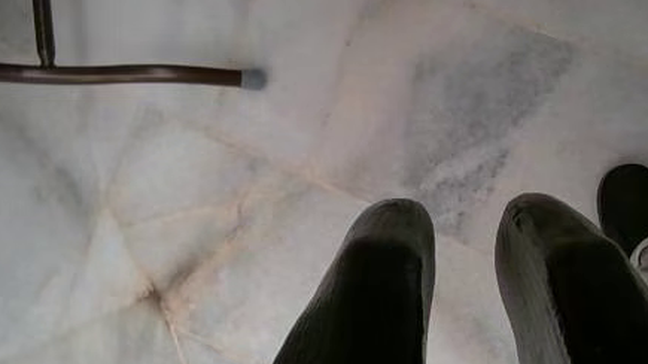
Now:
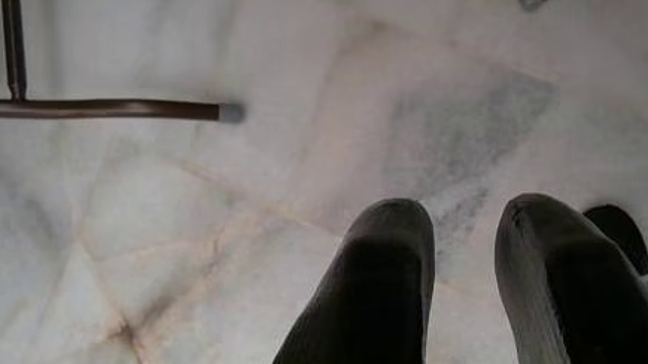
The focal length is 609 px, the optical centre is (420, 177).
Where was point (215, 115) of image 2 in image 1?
[237, 81]
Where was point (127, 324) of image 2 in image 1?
[154, 288]
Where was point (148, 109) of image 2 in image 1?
[172, 74]
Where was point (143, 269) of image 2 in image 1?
[169, 234]
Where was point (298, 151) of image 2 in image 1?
[320, 115]
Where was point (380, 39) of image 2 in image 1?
[400, 2]
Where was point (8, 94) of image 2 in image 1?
[37, 61]
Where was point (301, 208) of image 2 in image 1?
[323, 171]
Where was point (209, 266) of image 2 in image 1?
[233, 230]
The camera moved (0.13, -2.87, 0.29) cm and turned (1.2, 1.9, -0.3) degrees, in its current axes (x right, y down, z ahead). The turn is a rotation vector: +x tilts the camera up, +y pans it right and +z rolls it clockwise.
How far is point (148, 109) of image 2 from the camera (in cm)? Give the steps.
Match in image 1: (172, 74)
Lens distortion: small
Without the rotation = (172, 74) rotated by (-1.2, -1.9, 0.3) degrees = (150, 84)
Shift in y = 84 - 109 = -25 px
Pixels from centre = 84 - 177 = -93 px
Depth = (focal length · move down - pixels from centre · move ahead) / shift = (609 · (-2.87) - (-93) · 0.29) / (-25) = (-1747.83 - (-26.97)) / (-25) = -1720.86 / (-25) = 68.8 cm
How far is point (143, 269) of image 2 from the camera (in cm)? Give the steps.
Match in image 1: (169, 234)
Lens distortion: small
Without the rotation = (169, 234) rotated by (-1.2, -1.9, 0.3) degrees = (144, 246)
Shift in y = 246 - 269 = -23 px
Pixels from centre = 246 - 177 = 69 px
Depth = (focal length · move down - pixels from centre · move ahead) / shift = (609 · (-2.87) - 69 · 0.29) / (-23) = (-1747.83 - 20.01) / (-23) = -1767.84 / (-23) = 76.9 cm
